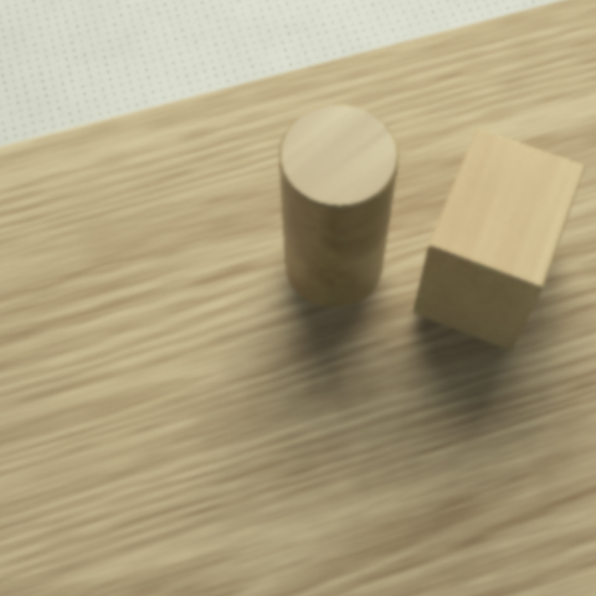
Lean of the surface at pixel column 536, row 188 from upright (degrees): 90 deg
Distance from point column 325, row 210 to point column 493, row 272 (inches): 2 inches
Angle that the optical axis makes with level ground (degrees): 67 deg
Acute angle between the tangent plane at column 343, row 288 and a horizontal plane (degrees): 90 deg
